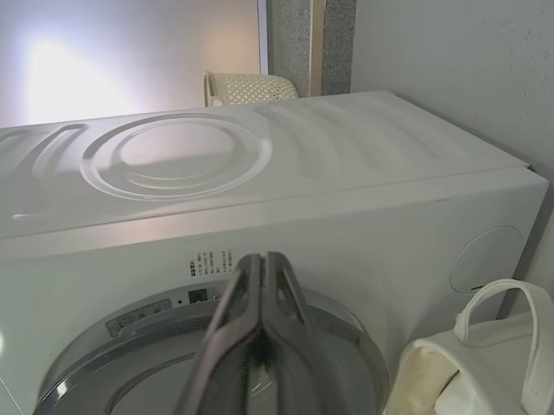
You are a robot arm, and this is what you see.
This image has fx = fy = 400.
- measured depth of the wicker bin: 98.5 cm
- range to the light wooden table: not visible
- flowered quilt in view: N
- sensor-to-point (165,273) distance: 44.2 cm
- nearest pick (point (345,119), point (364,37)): point (345,119)
